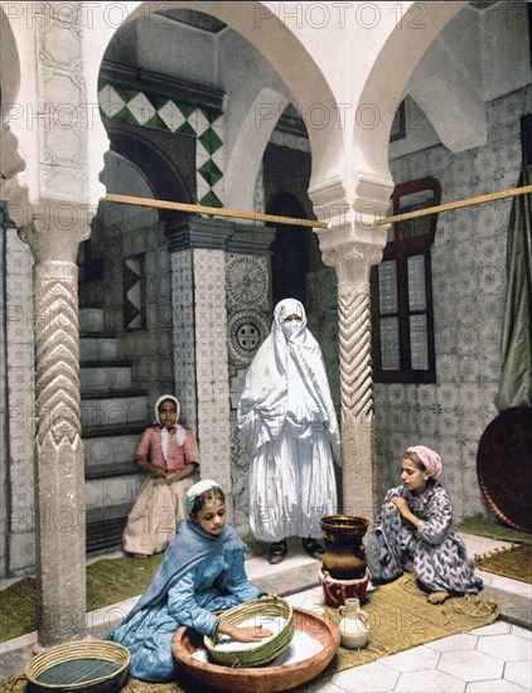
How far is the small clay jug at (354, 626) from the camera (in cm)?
392.4
